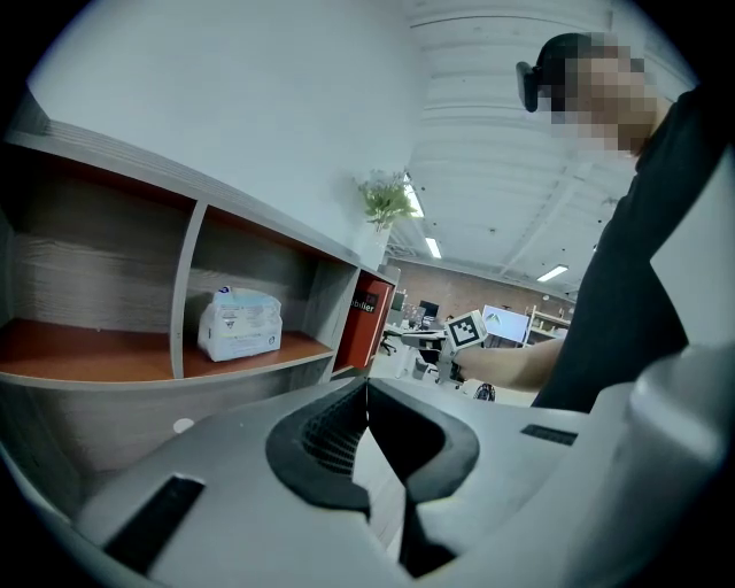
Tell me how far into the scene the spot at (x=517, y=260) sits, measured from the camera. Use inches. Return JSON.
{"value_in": 121.7}

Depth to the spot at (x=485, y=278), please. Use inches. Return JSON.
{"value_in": 166.9}

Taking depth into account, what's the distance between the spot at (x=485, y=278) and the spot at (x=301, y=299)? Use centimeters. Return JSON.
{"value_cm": 512.7}

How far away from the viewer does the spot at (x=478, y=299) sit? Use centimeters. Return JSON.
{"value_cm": 424.6}

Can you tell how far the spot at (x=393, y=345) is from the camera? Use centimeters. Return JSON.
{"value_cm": 379.5}

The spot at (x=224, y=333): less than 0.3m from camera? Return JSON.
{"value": true}

